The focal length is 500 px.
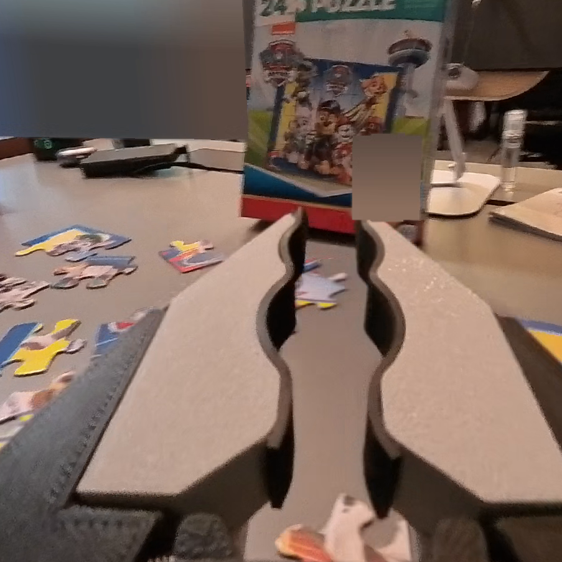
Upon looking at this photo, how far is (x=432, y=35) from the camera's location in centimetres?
38.0

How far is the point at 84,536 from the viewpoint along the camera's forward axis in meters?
0.064

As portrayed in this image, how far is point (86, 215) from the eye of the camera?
1.910 ft

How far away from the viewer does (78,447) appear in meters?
0.074

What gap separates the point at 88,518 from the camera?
66mm

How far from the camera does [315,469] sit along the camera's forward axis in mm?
227
